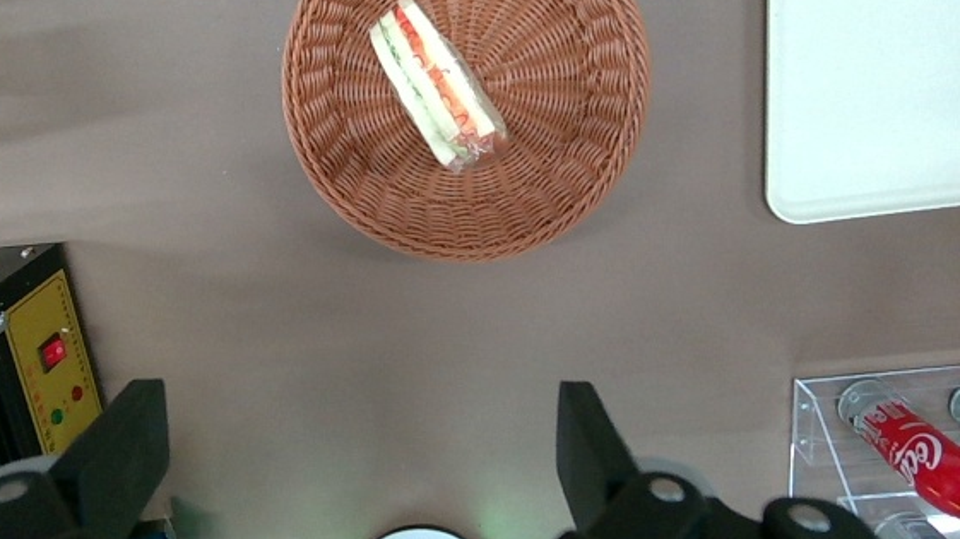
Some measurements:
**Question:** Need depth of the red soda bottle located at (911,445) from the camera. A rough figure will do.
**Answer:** About 0.57 metres

